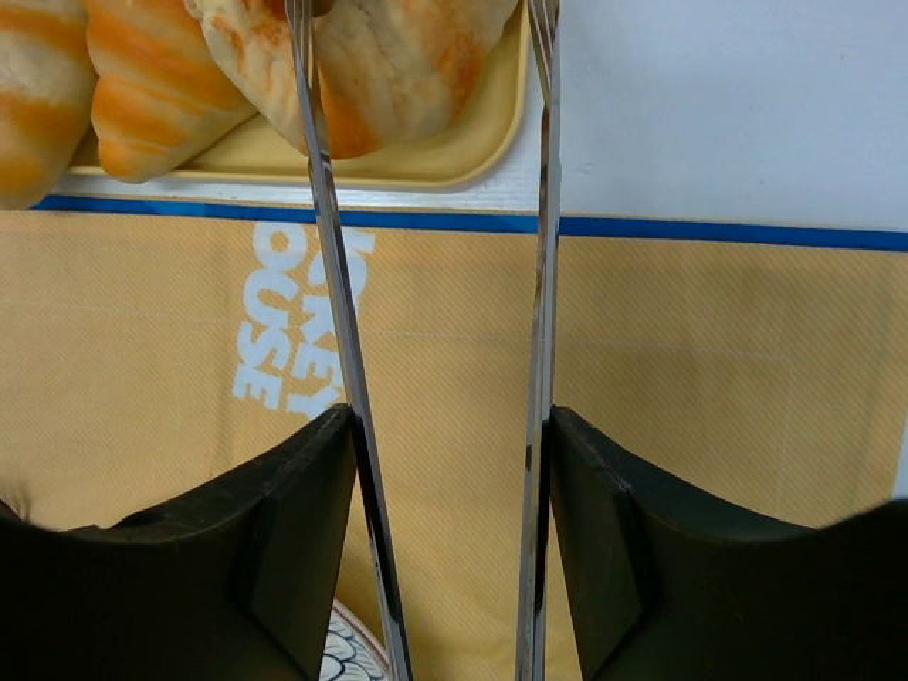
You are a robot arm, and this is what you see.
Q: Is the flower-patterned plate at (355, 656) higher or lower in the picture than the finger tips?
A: The flower-patterned plate at (355, 656) is lower in the picture.
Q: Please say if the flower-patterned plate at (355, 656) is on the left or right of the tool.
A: Confirmed: left.
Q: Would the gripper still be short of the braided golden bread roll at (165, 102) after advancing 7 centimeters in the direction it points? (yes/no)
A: yes
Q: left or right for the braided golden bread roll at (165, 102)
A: Going by the photo, left.
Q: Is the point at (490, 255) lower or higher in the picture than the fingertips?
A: The point at (490, 255) is higher in the picture.
